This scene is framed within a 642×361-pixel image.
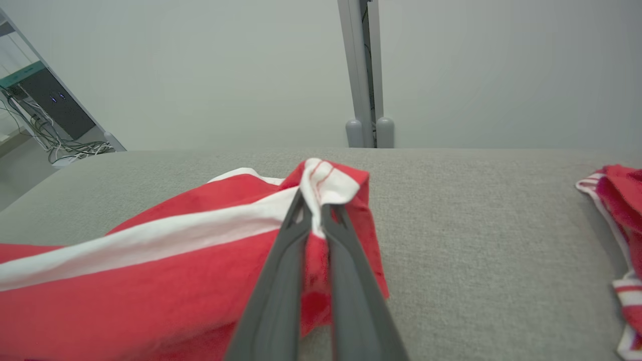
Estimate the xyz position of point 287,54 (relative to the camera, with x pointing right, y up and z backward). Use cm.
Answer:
(-6.8, 25.3, -51.3)

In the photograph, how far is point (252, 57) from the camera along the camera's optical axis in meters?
0.541

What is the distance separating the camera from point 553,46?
1.237 ft

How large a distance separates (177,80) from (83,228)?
49.6 centimetres

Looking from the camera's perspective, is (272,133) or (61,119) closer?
(272,133)

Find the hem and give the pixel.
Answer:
(321, 195)

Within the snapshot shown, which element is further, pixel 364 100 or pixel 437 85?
pixel 364 100

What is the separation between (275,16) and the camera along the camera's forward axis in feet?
1.538

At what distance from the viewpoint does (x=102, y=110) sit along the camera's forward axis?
87.2 centimetres

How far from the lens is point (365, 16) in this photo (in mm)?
440

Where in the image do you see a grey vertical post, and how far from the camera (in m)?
[364,74], 0.500 m

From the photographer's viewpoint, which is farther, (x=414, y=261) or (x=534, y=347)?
(x=414, y=261)

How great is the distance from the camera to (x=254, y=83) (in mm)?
585

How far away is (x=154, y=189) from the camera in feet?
1.049

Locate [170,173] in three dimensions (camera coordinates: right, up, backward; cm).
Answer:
(-21.2, 0.3, -34.7)

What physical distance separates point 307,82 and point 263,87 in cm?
11.7

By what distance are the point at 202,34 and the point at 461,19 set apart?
1.681 feet

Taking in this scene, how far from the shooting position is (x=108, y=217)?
11.42 inches

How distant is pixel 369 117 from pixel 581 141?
0.410 m
